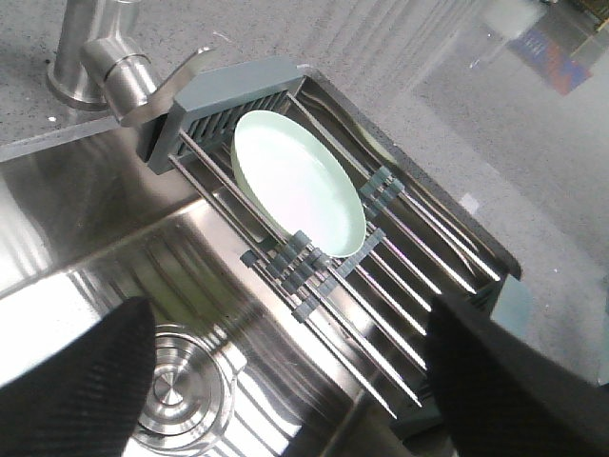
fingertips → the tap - 269 mm
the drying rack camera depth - 407 mm
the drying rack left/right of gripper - right
